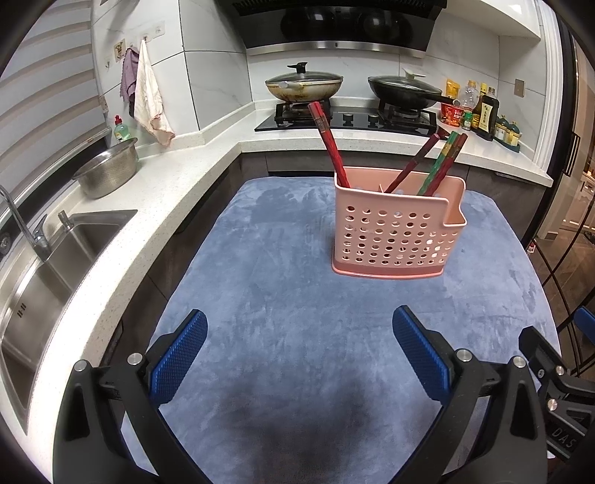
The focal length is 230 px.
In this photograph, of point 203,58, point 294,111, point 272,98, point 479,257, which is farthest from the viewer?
point 272,98

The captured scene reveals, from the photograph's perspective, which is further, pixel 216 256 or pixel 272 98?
pixel 272 98

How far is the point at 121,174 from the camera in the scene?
1.762ft

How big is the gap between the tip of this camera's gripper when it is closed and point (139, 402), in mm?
101

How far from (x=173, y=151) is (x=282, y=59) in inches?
29.35

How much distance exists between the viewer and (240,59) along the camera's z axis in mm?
849

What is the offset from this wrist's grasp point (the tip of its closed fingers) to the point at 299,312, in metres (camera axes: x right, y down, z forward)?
(0.002, 0.062, 0.169)

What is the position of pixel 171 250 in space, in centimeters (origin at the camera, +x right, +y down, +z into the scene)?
(-26.3, 1.8, 42.4)

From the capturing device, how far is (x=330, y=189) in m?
0.511

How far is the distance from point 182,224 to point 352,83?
106.5cm

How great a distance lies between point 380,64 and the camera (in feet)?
2.773

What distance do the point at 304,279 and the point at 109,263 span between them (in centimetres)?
34.4

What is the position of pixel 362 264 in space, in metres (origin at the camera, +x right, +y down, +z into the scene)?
(0.092, 0.032, 0.319)

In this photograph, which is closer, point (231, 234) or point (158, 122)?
point (231, 234)

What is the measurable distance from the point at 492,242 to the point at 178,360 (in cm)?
53.5

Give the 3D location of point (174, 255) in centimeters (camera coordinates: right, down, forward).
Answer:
(-26.1, 2.9, 43.5)

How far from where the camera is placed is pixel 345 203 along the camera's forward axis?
0.259 meters

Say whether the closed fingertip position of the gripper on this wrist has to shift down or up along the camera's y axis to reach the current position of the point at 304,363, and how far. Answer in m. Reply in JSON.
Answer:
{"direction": "down", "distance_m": 0.112}

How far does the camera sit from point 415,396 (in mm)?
197

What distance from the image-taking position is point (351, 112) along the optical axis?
883mm

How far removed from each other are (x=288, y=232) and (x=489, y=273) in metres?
0.386

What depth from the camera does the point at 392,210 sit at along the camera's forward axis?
9.69 inches

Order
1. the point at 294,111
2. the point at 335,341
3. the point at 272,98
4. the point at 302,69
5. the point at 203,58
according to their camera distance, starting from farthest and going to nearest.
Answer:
the point at 272,98 > the point at 294,111 > the point at 302,69 > the point at 203,58 > the point at 335,341

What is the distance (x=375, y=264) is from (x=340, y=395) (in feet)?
0.608

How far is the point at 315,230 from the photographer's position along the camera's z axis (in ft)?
1.365

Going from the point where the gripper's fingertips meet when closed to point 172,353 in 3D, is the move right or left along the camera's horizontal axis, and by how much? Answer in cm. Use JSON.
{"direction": "left", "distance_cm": 4.9}

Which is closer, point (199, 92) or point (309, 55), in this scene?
point (199, 92)
